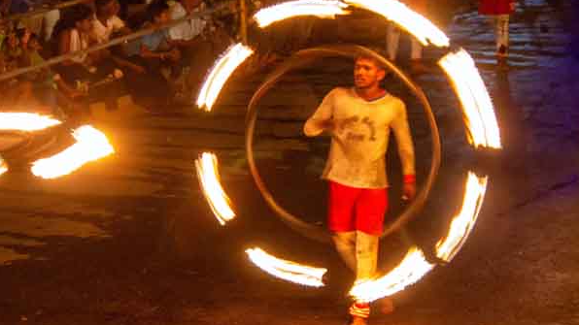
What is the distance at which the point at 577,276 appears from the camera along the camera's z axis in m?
11.0

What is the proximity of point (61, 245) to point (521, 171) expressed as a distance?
4457 mm

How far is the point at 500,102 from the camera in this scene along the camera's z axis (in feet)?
52.6

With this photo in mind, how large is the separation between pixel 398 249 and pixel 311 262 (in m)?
0.78

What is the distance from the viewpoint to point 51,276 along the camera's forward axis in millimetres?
11192

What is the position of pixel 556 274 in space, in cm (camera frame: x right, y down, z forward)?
(205, 86, 1111)

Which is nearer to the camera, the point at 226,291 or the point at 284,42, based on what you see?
the point at 226,291

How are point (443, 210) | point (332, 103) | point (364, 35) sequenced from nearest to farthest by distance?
point (332, 103)
point (443, 210)
point (364, 35)

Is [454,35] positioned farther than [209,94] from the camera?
Yes

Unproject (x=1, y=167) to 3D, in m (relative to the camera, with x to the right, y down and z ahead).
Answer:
(-1.86, 0.03, 9.37)

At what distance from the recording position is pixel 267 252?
39.0ft

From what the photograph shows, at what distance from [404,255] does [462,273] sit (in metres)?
0.72

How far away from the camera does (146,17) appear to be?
16639 mm

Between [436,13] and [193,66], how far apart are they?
17.8 ft

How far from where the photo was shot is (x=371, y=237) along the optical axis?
1040cm

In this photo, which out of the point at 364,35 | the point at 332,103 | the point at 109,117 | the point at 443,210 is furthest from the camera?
the point at 364,35

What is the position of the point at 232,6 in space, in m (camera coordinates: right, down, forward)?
(-0.66, -1.83, 16.96)

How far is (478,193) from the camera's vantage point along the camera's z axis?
10576 millimetres

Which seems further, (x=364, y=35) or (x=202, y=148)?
(x=364, y=35)

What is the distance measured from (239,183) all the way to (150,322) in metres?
3.40

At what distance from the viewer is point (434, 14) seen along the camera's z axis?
20742 millimetres

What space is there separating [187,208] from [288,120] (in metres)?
3.09

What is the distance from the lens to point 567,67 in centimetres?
1751
